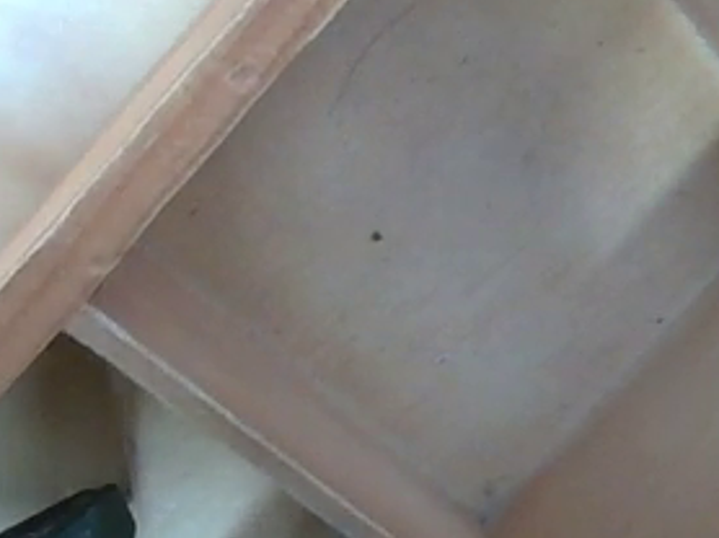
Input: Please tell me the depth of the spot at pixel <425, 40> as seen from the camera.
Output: The depth is 14.1 centimeters.
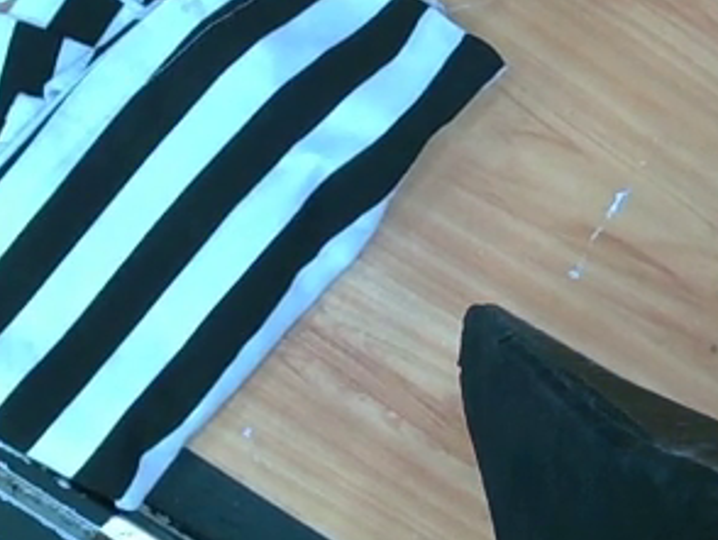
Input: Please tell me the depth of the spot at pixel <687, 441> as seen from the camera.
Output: The depth is 9.7 centimeters.
